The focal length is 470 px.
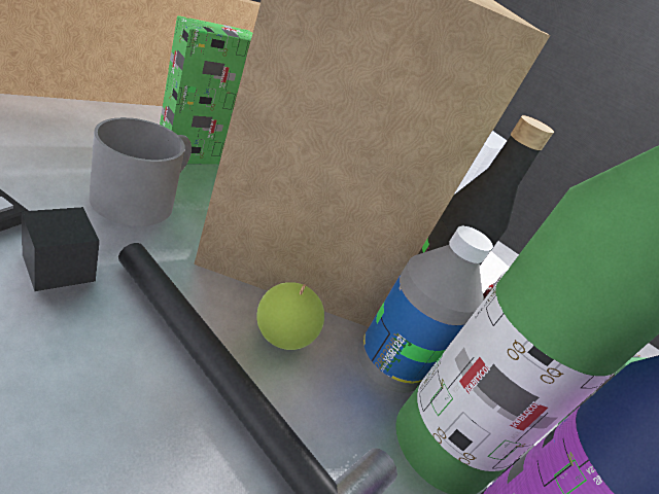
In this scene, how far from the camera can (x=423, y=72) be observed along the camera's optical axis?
34.0 centimetres

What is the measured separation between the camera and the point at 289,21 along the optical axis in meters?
0.330

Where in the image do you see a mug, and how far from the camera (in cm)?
(135,179), 44.1 cm

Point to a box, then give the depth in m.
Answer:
(204,84), 0.542 m

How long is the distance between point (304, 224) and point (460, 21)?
20.2cm

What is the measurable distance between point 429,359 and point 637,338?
16.9 centimetres

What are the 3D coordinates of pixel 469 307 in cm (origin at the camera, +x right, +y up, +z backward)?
(10.9, -4.7, -37.2)

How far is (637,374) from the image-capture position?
0.230 meters

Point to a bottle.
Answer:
(581, 301)

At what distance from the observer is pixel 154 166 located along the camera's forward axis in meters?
0.440

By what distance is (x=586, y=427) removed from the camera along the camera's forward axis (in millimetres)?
242

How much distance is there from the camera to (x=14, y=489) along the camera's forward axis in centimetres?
26.4

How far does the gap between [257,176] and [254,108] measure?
0.059m

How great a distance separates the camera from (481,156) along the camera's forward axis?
2130 mm

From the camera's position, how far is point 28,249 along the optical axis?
14.45 inches

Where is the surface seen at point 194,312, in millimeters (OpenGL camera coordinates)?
(-111, -53, -382)

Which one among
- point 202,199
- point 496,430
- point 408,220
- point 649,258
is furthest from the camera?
point 202,199

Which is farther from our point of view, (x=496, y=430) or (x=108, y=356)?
(x=108, y=356)

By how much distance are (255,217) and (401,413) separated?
212 millimetres

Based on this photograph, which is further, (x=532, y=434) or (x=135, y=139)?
(x=135, y=139)
